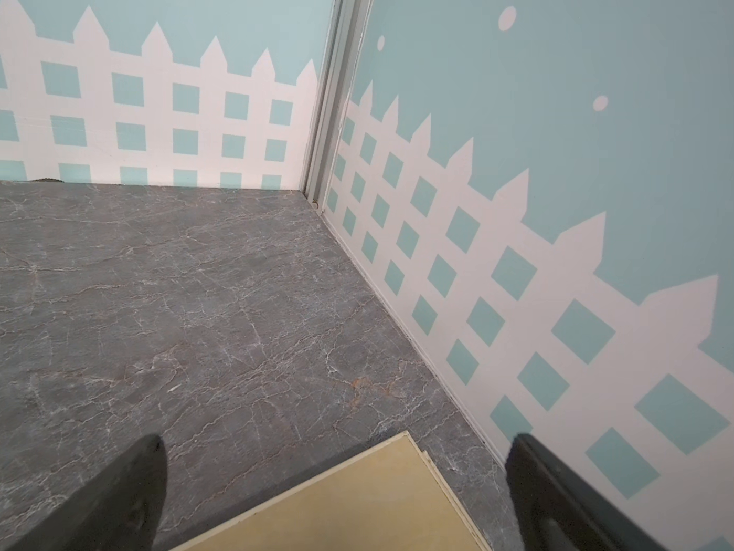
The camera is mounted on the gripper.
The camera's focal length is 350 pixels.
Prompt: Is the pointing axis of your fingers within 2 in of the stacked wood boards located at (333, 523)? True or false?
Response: false

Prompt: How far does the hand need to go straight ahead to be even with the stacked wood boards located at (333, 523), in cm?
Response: 4.9 cm

